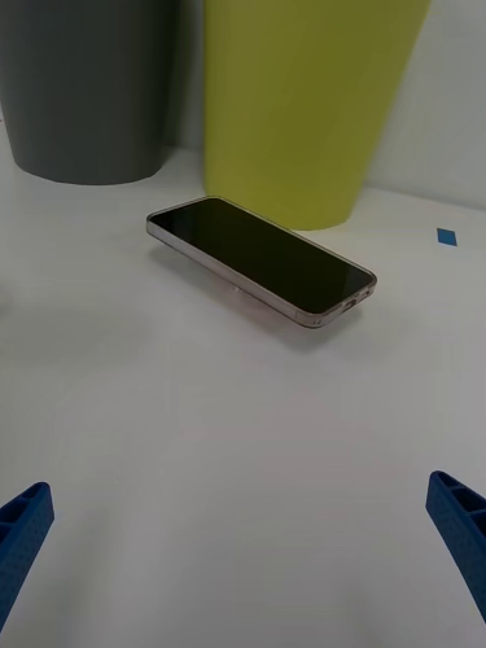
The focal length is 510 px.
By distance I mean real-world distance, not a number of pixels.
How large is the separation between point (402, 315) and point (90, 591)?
291mm

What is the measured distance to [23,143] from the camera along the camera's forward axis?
0.494 meters

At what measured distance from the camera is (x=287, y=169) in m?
0.451

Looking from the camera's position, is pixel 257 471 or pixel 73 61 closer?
pixel 257 471

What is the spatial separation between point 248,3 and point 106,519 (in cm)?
36.6

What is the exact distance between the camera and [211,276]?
400 mm

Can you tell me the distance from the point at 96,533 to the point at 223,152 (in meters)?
0.354

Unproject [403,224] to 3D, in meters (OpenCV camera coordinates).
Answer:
(0.168, -0.104, 0.537)

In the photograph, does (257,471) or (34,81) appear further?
(34,81)

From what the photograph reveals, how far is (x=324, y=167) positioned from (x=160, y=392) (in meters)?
0.270

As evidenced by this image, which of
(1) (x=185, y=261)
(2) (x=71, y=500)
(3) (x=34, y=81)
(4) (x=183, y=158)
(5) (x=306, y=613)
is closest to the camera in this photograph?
(5) (x=306, y=613)

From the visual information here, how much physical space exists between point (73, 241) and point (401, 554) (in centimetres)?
33.1

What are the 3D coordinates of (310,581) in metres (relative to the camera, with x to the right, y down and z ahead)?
(0.029, 0.109, 0.210)

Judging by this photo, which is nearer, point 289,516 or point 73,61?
point 289,516

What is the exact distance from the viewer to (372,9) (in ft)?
1.232

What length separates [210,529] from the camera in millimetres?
224

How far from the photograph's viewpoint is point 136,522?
22.1cm

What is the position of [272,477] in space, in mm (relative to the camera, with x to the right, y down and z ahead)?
(15, 77, 252)

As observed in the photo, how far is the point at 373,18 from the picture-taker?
1.248ft

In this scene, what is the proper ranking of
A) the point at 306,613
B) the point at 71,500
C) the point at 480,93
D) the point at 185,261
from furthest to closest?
the point at 480,93 > the point at 185,261 > the point at 71,500 > the point at 306,613

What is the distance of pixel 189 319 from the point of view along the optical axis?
350 mm

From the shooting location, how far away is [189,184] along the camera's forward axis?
1.789ft

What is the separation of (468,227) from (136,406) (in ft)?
1.432
